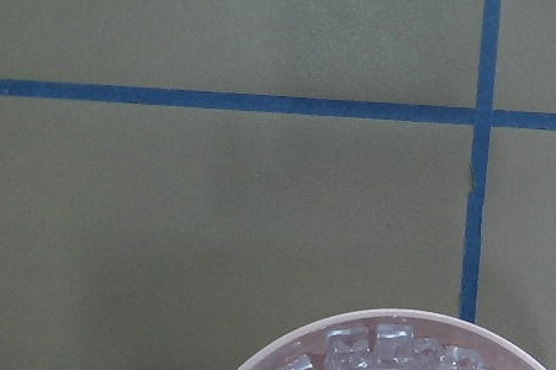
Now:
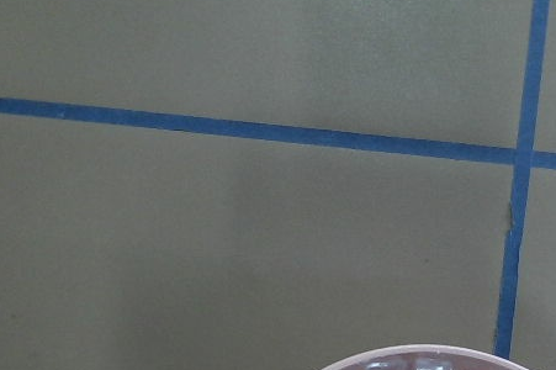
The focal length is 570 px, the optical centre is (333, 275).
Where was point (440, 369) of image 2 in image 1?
[403, 334]
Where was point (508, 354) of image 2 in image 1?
[473, 317]
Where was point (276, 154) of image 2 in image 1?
[231, 123]
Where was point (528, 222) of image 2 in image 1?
[489, 183]
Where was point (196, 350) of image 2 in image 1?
[160, 327]
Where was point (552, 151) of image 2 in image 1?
[512, 109]
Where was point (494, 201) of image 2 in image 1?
[455, 163]
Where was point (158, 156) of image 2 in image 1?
[109, 129]
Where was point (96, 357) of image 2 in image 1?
[58, 338]
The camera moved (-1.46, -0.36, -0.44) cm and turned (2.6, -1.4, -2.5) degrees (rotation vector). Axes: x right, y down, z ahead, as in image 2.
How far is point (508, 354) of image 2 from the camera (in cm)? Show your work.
In image 1: (473, 317)
Lens distortion: small
With the camera's turn undone = (473, 317) rotated by (-2.6, 1.4, 2.5) degrees = (486, 350)
Shift in x = 486 - 508 = -22 px
Pixels from centre = 486 - 333 = 153 px
Depth = (focal length * move right - pixels from centre * move ahead) / shift = (570 * (-1.46) - 153 * (-0.44)) / (-22) = (-832.2 - (-67.32)) / (-22) = -764.88 / (-22) = 34.8 cm
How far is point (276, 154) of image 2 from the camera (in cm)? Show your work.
In image 1: (231, 123)
Lens distortion: small
With the camera's turn undone = (231, 123) rotated by (-2.6, 1.4, 2.5) degrees = (252, 147)
Shift in x = 252 - 276 = -24 px
Pixels from centre = 252 - 333 = -81 px
Depth = (focal length * move right - pixels from centre * move ahead) / shift = (570 * (-1.46) - (-81) * (-0.44)) / (-24) = (-832.2 - 35.64) / (-24) = -867.84 / (-24) = 36.2 cm
